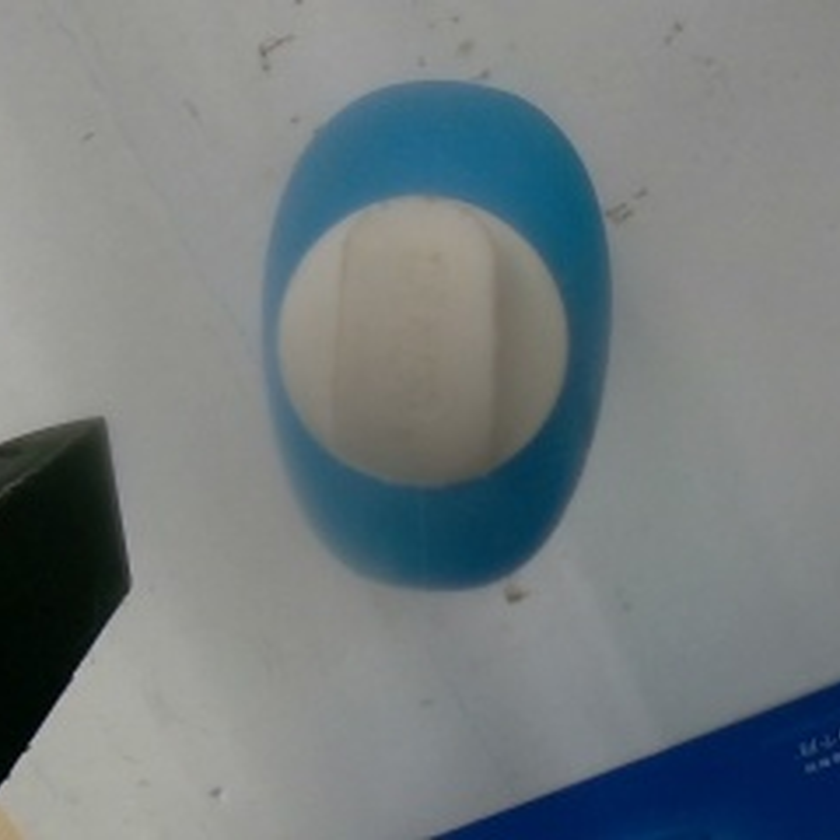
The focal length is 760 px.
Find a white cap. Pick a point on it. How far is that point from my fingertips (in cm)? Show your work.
Where the fingertips would meet: at (481, 471), depth ≈ 11.4 cm
White cap: at (425, 320), depth ≈ 8.2 cm
Forward = object depth - fingertip depth = 8.2 - 11.4 = -3.2 cm
Right of the fingertips ≈ -0.9 cm
Down from the fingertips ≈ -1.8 cm
Straight-line distance = √(forward² + right² + down²) = √((-3.2)² + (-0.9)² + (-1.8)²) = 3.8 cm
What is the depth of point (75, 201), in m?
0.272
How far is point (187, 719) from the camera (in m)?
0.312
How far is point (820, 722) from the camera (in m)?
0.276
